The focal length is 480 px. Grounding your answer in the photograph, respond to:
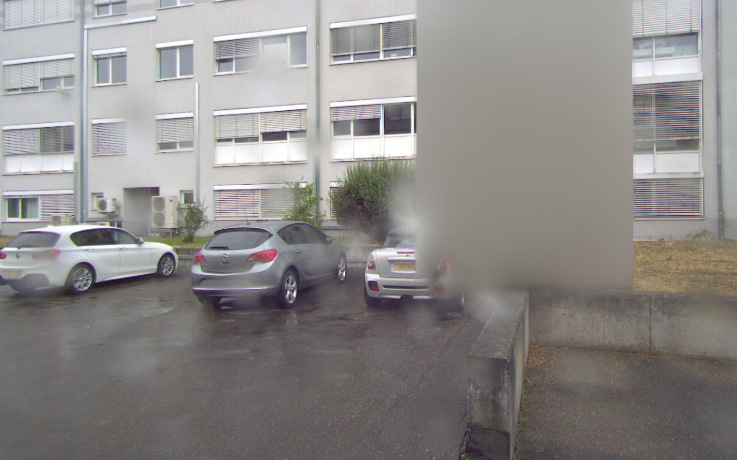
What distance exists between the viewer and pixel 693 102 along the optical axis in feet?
51.5

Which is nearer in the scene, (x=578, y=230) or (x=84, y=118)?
(x=578, y=230)

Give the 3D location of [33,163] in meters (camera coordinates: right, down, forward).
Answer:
(-16.08, -3.07, 22.68)

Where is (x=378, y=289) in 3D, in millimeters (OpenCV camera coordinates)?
(164, 954, 7971)

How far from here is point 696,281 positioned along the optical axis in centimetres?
607

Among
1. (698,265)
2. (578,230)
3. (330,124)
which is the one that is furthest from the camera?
(330,124)

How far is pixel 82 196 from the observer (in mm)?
21733

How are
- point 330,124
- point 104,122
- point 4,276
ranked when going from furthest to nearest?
point 104,122, point 330,124, point 4,276

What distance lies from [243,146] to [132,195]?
20.7 ft

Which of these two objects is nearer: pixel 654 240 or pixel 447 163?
pixel 654 240

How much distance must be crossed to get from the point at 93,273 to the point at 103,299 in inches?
25.6

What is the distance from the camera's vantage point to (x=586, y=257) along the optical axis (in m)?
9.38

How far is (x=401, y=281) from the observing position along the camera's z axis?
796cm

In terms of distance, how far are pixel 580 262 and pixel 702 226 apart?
30.9 feet

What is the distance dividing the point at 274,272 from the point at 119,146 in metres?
16.9

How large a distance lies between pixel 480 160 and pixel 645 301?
12676 millimetres

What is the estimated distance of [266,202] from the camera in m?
20.3

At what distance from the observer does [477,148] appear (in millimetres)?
17486

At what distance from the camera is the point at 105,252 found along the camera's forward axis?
11.0 metres

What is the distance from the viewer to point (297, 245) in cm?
876

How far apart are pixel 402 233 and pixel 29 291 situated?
8622mm

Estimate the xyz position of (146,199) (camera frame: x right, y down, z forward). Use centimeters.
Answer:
(-1072, -145, 2293)
